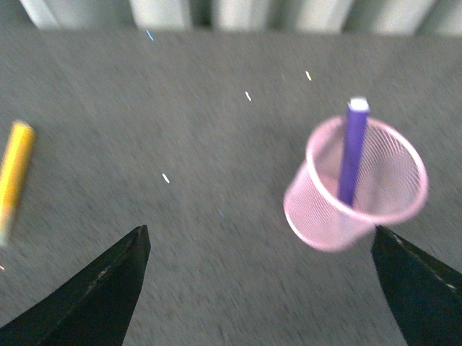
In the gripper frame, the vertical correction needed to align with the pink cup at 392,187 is 5.1 centimetres down.
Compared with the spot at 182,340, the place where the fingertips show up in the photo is higher.
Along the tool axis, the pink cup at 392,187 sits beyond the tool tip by 11.5 centimetres.
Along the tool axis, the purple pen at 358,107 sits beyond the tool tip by 12.3 centimetres.
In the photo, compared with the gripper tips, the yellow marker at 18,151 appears higher.
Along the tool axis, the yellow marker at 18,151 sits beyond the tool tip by 19.2 centimetres.
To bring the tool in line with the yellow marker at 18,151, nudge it left.
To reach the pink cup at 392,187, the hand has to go right.
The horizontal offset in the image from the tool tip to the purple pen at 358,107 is 8.2 centimetres to the right.
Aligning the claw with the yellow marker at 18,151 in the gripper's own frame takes 22.8 centimetres to the left and 5.5 centimetres down.
